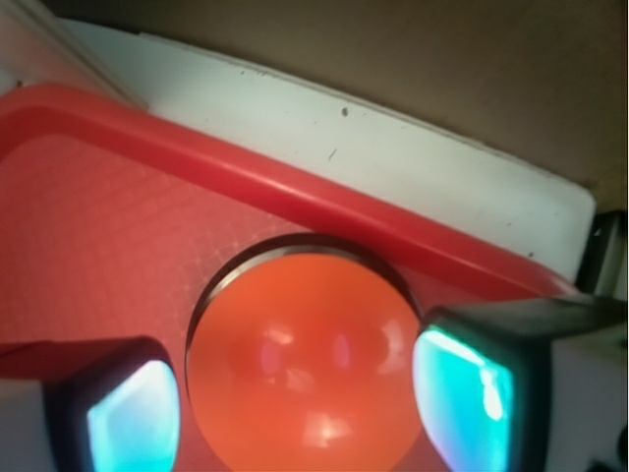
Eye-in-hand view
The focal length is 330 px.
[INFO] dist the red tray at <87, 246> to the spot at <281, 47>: 0.116 metres
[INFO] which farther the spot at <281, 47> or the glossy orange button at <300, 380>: the spot at <281, 47>
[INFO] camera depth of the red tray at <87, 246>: 0.135 metres
